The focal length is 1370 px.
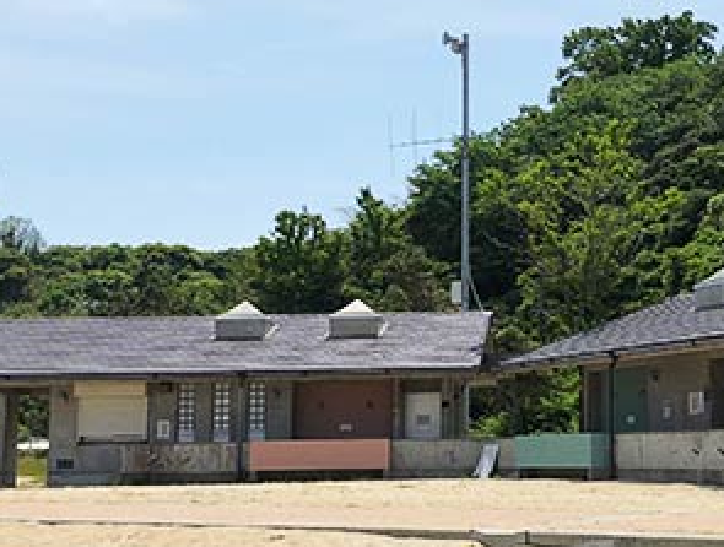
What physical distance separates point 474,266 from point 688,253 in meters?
18.0

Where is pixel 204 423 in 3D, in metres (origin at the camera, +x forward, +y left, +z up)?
(33.30, 3.67, -3.55)

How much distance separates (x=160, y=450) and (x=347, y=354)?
4813mm

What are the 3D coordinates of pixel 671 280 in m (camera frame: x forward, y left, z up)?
(48.37, -11.09, -0.27)

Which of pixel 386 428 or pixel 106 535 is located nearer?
pixel 106 535

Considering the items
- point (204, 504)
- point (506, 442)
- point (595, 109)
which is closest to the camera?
point (204, 504)

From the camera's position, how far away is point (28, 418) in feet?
217

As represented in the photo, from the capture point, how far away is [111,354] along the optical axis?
111 feet

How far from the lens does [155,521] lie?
1532cm

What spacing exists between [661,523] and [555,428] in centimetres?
2710

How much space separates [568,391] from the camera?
40.5m

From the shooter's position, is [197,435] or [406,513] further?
[197,435]

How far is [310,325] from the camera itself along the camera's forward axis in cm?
3613

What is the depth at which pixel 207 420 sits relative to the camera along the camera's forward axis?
109ft

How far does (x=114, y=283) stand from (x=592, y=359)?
56.6 meters

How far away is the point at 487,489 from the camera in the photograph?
2184 cm

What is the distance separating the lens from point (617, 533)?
11.0 metres

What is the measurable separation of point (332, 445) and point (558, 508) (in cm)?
1459

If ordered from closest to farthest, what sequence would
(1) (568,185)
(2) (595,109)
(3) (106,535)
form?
(3) (106,535), (1) (568,185), (2) (595,109)

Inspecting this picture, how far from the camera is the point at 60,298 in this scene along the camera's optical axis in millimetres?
81841

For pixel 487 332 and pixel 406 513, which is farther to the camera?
pixel 487 332

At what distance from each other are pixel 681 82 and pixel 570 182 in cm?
2431

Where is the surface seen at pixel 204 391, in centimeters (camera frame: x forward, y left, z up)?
(3342, 369, -281)
